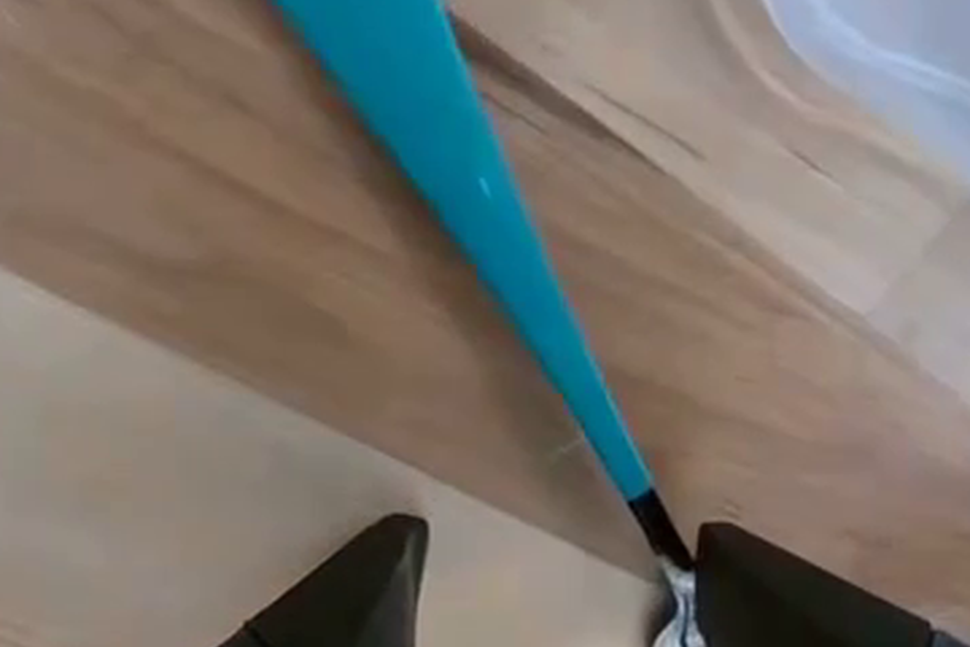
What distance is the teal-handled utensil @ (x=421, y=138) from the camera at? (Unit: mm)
83 mm
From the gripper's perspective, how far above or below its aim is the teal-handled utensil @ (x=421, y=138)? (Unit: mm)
up 50 mm
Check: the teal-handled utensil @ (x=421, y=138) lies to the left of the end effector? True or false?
true
